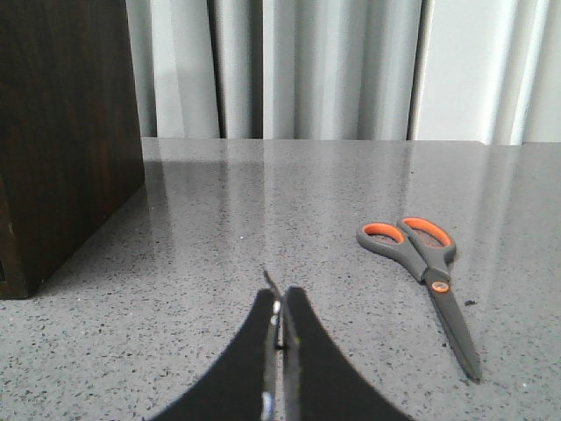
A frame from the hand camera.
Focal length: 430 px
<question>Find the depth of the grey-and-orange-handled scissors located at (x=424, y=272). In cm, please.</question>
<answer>Its depth is about 31.6 cm.</answer>
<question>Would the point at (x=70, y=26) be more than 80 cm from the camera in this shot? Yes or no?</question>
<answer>no</answer>
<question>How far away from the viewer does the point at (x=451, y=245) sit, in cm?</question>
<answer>Looks like 35.1 cm.</answer>
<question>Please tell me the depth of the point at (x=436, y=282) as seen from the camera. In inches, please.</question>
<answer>11.9 in or so.</answer>
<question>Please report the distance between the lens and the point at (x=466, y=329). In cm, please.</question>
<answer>About 25.9 cm from the camera.</answer>
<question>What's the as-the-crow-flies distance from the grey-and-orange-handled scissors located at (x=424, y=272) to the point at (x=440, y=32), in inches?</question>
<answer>Close to 19.3 in.</answer>
